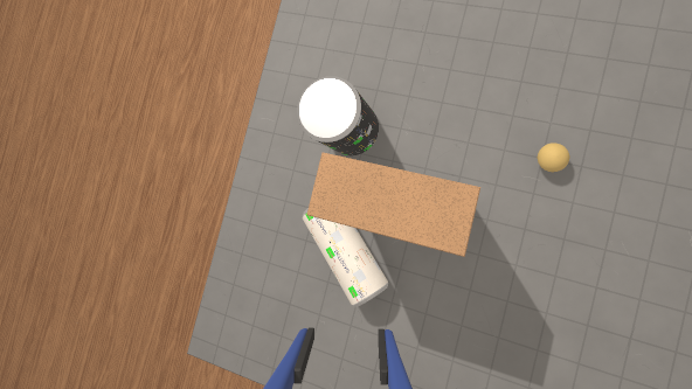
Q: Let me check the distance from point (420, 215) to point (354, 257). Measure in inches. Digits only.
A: 7.3
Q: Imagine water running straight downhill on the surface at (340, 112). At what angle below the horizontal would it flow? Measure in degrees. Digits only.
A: 0
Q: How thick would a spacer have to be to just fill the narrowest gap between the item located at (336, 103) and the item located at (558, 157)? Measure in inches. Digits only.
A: 7.8
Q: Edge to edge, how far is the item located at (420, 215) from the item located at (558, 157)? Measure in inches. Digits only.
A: 3.5
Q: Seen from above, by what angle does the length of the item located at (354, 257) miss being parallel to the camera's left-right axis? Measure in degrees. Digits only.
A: 58
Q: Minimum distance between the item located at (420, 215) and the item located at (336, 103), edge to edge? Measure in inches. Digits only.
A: 1.3
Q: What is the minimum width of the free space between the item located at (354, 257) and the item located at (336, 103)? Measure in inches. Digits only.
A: 2.2
